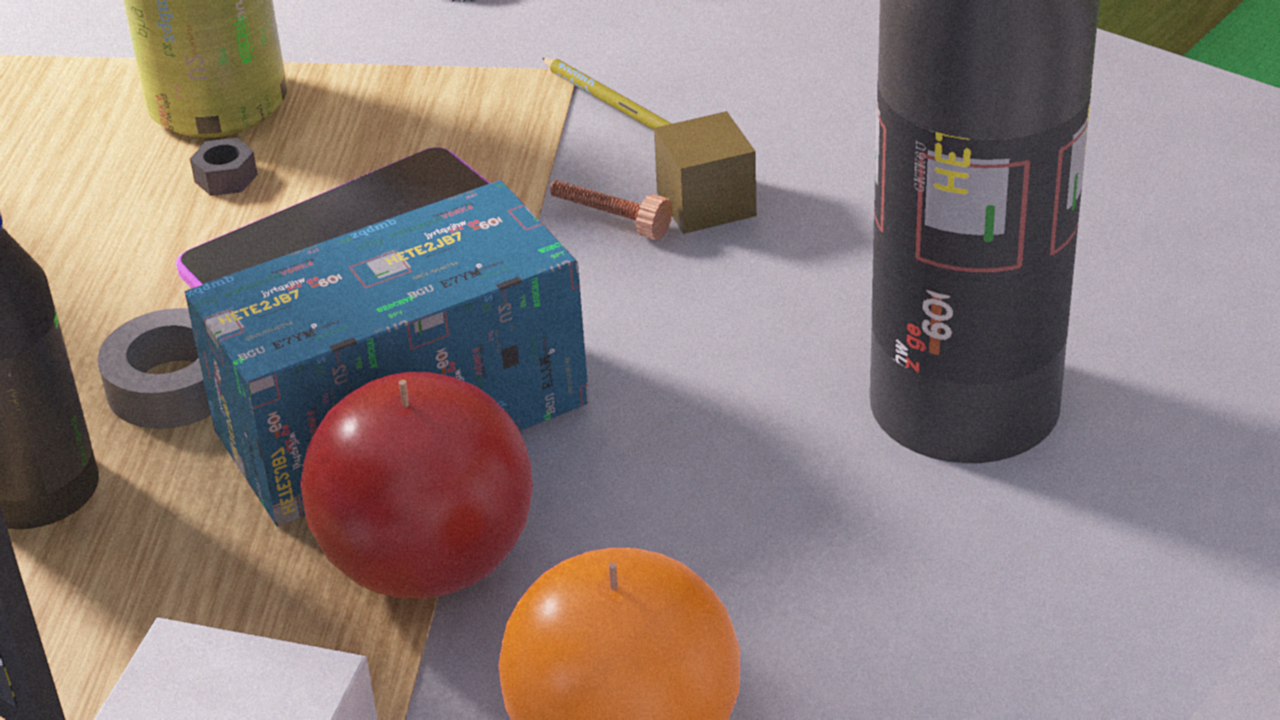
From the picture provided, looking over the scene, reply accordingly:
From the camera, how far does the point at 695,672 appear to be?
0.712 m

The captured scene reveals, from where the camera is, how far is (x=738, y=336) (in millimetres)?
935

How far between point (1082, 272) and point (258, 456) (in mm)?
361

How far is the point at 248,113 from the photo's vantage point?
106.1 centimetres

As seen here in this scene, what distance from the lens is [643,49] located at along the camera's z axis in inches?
43.94

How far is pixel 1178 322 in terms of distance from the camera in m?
0.929

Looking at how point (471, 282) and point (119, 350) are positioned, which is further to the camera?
point (119, 350)

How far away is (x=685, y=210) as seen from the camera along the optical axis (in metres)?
0.986

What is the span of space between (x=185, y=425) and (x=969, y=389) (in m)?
0.314

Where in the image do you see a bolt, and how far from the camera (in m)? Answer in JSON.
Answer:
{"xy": [644, 213], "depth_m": 0.980}

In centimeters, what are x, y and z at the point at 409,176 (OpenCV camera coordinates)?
(-10.5, -8.4, 102.1)

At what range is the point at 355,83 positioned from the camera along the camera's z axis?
3.612 feet

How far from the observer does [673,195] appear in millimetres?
993

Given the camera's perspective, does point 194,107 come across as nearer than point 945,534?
No

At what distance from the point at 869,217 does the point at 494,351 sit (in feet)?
0.712

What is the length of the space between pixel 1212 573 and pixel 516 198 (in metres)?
0.304

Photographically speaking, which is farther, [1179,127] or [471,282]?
[1179,127]

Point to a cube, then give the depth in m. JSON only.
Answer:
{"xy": [706, 171], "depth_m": 0.977}

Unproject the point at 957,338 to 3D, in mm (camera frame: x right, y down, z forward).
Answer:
(118, -8, 830)
